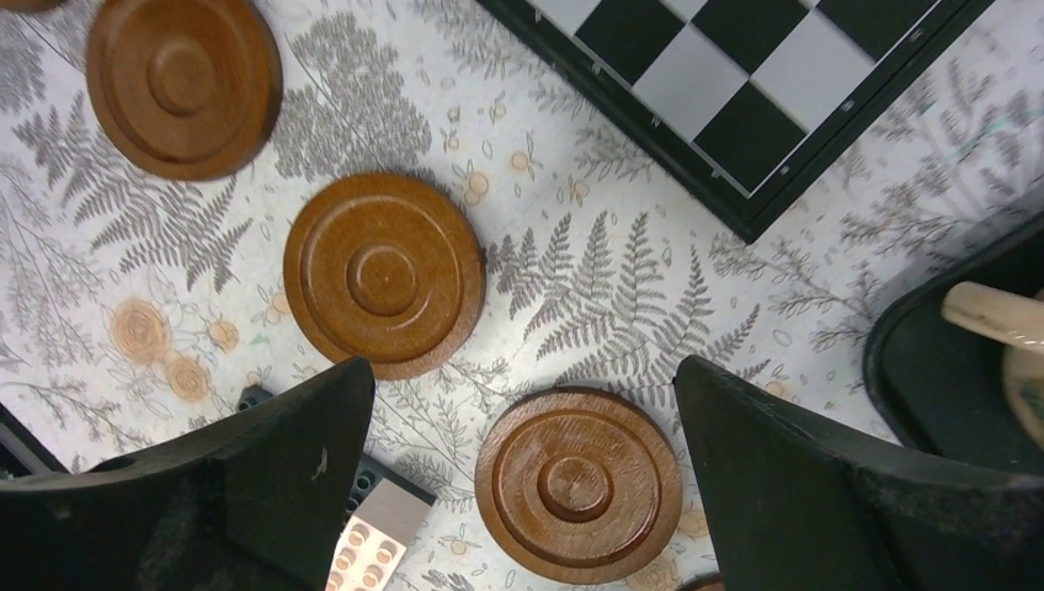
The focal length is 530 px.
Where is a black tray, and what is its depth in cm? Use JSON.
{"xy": [930, 362], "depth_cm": 24.9}
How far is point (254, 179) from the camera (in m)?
0.292
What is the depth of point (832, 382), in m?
0.261
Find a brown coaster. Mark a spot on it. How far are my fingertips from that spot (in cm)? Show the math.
Where the fingertips would meet: pixel (524, 367), depth: about 14.9 cm
Brown coaster: pixel (578, 477), depth: about 28.3 cm
Ahead = object depth - fingertip depth = 28.3 - 14.9 = 13.4 cm
Right of the fingertips: about 2.8 cm
Down from the fingertips: about 7.5 cm
Total distance = sqrt(ahead^2 + right^2 + down^2) = sqrt(13.4^2 + 2.8^2 + 7.5^2) = 15.6 cm
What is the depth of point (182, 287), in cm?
31.0
